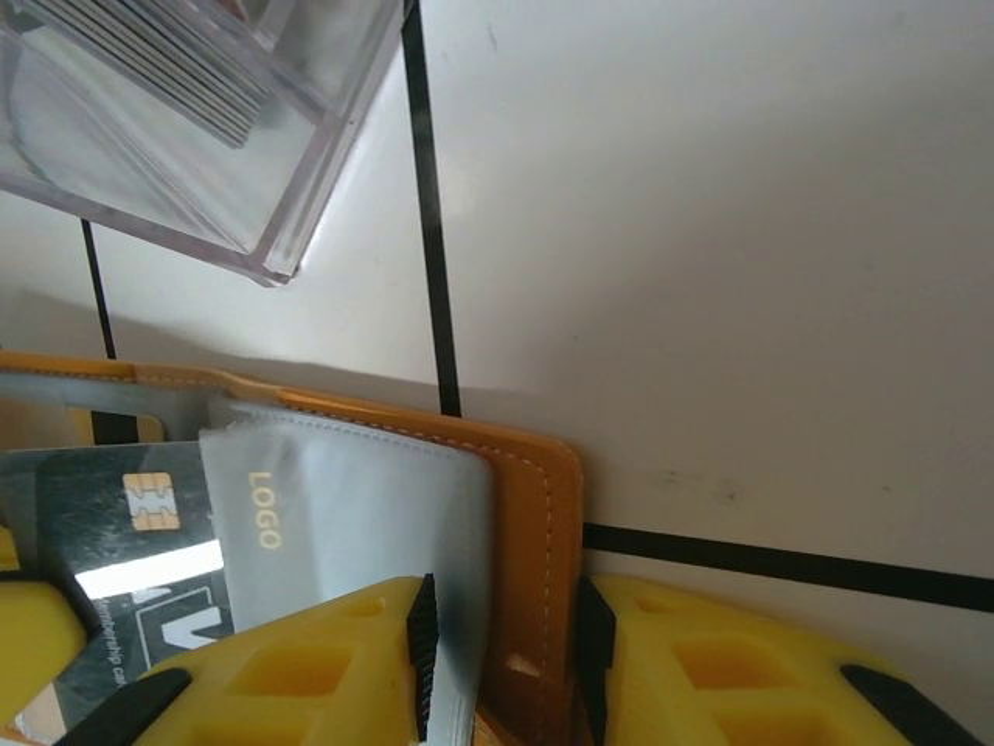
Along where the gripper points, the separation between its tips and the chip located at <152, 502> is 21 millimeters.
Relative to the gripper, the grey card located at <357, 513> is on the left.
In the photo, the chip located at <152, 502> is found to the left of the gripper.
